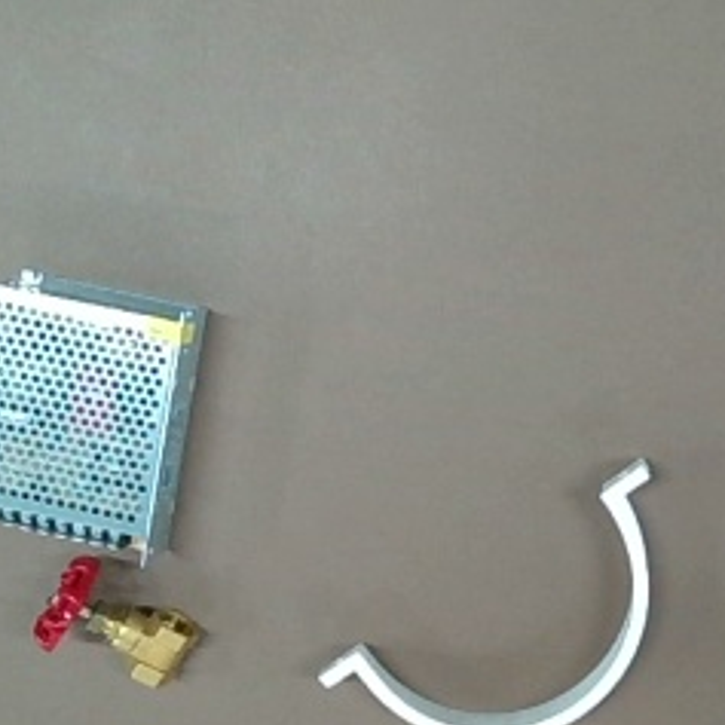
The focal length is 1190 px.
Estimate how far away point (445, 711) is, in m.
0.622
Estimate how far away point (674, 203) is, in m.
0.585
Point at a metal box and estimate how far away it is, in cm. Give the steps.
Location: (84, 368)
Edges: (56, 535), (97, 287)
Span in pixels = √((97 − 56)² + (535 − 287)²) = 251 px
Physical span ≈ 12.4 cm
Depth = focal length × physical span ÷ span in pixels = 1190 × 12.4 ÷ 251 = 58.8 cm
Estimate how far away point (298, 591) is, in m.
0.623
